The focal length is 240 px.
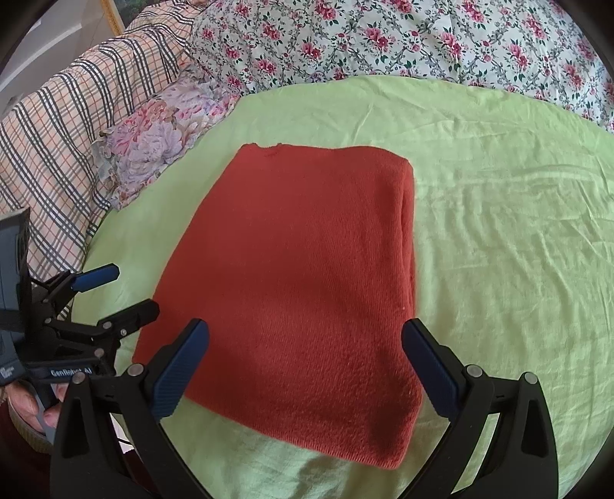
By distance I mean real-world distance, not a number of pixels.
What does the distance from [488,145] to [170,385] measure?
1.268 feet

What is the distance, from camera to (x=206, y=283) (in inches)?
7.19

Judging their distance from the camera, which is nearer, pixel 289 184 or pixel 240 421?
pixel 240 421

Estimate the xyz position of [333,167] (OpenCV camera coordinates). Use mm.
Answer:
(30, -88, 230)

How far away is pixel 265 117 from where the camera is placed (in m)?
0.431

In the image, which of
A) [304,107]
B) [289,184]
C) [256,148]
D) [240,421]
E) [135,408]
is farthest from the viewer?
[304,107]

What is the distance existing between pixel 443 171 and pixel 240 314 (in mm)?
267

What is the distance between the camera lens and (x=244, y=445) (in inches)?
5.03

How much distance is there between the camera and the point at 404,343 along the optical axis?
10.3 centimetres

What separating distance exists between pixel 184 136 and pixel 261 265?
54.1cm

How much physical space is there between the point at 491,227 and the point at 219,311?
0.252m

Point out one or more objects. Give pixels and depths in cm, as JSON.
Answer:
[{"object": "light green bedsheet", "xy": [499, 250], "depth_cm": 15.6}]

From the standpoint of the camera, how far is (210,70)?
1.617 ft

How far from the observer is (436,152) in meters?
0.254

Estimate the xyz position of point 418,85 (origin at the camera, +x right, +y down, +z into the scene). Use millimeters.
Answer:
(206, -303, 307)

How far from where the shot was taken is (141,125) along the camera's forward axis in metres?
0.448

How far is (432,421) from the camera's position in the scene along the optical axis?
0.104m

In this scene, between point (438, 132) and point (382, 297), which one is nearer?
point (382, 297)
